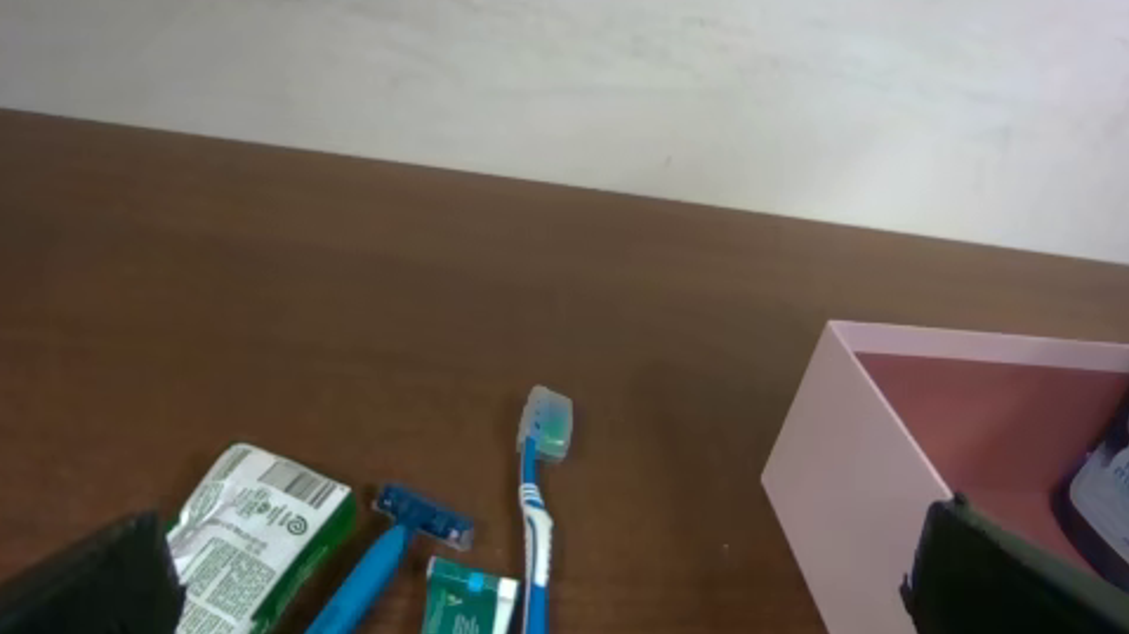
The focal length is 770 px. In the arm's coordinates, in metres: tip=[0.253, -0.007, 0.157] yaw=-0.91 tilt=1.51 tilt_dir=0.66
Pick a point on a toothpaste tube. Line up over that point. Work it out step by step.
Toothpaste tube: pixel (472, 597)
Where the gripper would land: below the image
Offset right in the image: about -0.002 m
Offset up in the image: about 0.113 m
Image right, in the arm's axes = (cos(yaw), sin(yaw)) = (cos(-0.91), sin(-0.91)) = (0.614, -0.790)
Image up, in the arm's axes = (-sin(yaw), cos(yaw)) = (0.790, 0.614)
Move = offset right * image right + offset up * image up = -0.002 * (0.614, -0.790) + 0.113 * (0.790, 0.614) = (0.088, 0.071) m
Target = tip + move = (0.253, -0.007) + (0.088, 0.071) = (0.341, 0.064) m
Distance to move = sqrt(0.088^2 + 0.071^2) = 0.113 m
Lined up already (within 0.02 m)? 0.113 >= 0.02, so no
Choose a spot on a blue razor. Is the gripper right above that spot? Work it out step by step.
Blue razor: pixel (416, 512)
Where the gripper would land: below the image
Offset right in the image: about -0.028 m
Offset up in the image: about 0.148 m
Image right, in the arm's axes = (cos(yaw), sin(yaw)) = (cos(-0.91), sin(-0.91)) = (0.614, -0.790)
Image up, in the arm's axes = (-sin(yaw), cos(yaw)) = (0.790, 0.614)
Move = offset right * image right + offset up * image up = -0.028 * (0.614, -0.790) + 0.148 * (0.790, 0.614) = (0.100, 0.113) m
Target = tip + move = (0.253, -0.007) + (0.100, 0.113) = (0.353, 0.106) m
Distance to move = sqrt(0.100^2 + 0.113^2) = 0.151 m
Lined up (within 0.02 m)? 0.151 >= 0.02, so no
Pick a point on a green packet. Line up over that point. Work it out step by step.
Green packet: pixel (258, 531)
Where the gripper would land: below the image
Offset right in the image: about -0.076 m
Offset up in the image: about 0.112 m
Image right, in the arm's axes = (cos(yaw), sin(yaw)) = (cos(-0.91), sin(-0.91)) = (0.614, -0.790)
Image up, in the arm's axes = (-sin(yaw), cos(yaw)) = (0.790, 0.614)
Move = offset right * image right + offset up * image up = -0.076 * (0.614, -0.790) + 0.112 * (0.790, 0.614) = (0.042, 0.129) m
Target = tip + move = (0.253, -0.007) + (0.042, 0.129) = (0.295, 0.122) m
Distance to move = sqrt(0.042^2 + 0.129^2) = 0.136 m
Lined up already (within 0.02 m)? 0.136 >= 0.02, so no
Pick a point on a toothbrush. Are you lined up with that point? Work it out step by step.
Toothbrush: pixel (545, 413)
Where the gripper would land: below the image
Offset right in the image: about 0.022 m
Offset up in the image: about 0.215 m
Image right, in the arm's axes = (cos(yaw), sin(yaw)) = (cos(-0.91), sin(-0.91)) = (0.614, -0.790)
Image up, in the arm's axes = (-sin(yaw), cos(yaw)) = (0.790, 0.614)
Move = offset right * image right + offset up * image up = 0.022 * (0.614, -0.790) + 0.215 * (0.790, 0.614) = (0.183, 0.115) m
Target = tip + move = (0.253, -0.007) + (0.183, 0.115) = (0.436, 0.108) m
Distance to move = sqrt(0.183^2 + 0.115^2) = 0.216 m
Lined up (within 0.02 m)? 0.216 >= 0.02, so no
